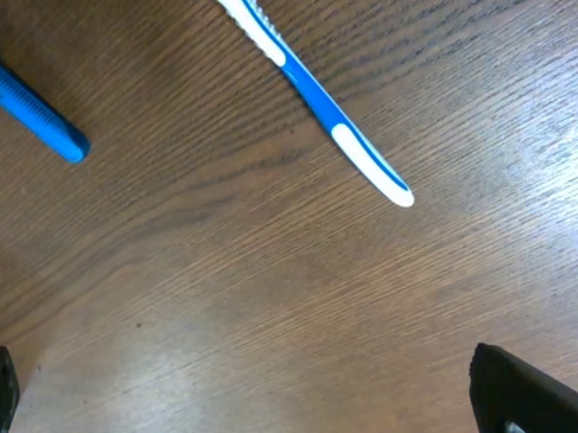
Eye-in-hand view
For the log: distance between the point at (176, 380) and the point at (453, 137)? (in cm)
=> ~20.7 cm.
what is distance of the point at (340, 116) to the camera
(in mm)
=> ~176 mm.
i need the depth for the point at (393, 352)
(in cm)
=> ~25.7 cm.
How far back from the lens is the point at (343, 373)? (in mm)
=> ~267 mm.
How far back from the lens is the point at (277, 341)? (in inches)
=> ~10.0 in.
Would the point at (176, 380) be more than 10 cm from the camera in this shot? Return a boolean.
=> True
